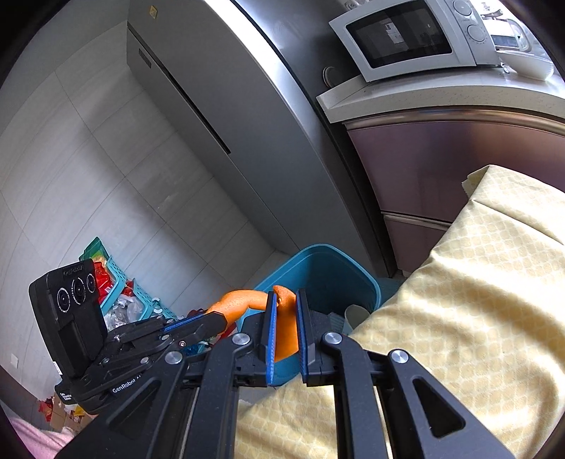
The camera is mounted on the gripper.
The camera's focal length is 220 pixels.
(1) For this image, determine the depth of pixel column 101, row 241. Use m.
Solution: Close to 0.958 meters.
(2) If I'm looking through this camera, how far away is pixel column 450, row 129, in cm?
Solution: 29.4 centimeters from the camera.
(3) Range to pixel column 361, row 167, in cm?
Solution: Roughly 61.8 centimeters.
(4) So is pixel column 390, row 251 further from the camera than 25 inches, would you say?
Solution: yes
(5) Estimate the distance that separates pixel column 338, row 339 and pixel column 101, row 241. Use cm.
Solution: Roughly 141.8 centimeters in a straight line.
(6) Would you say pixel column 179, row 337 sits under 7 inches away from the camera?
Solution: yes
